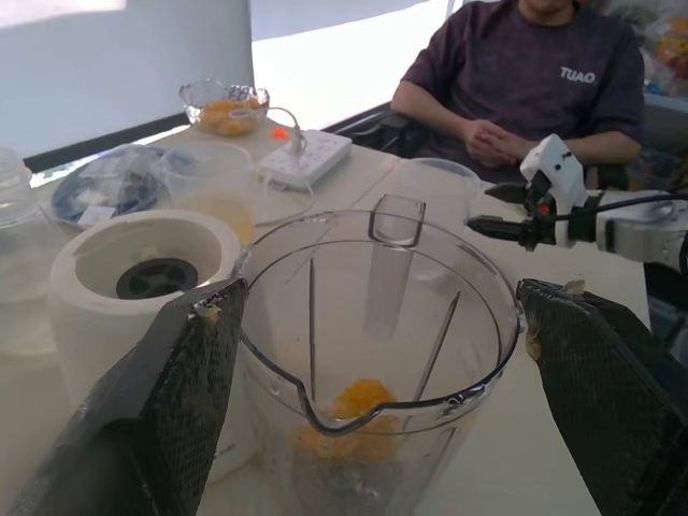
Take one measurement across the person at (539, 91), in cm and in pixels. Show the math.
Real span: about 57.8 cm
Endpoints: (396, 91), (643, 91)
Span in pixels = 643 - 396 = 247 px
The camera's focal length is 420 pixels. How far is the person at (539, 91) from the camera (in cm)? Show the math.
Depth = focal length * real span / span in pixels = 420 * 57.8 / 247 = 98.3 cm
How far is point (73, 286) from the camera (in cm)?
22.5
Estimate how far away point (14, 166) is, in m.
0.340
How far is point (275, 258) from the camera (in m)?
0.225
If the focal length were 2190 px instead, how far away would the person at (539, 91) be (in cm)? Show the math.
Depth = focal length * real span / span in pixels = 2190 * 57.8 / 247 = 512.5 cm
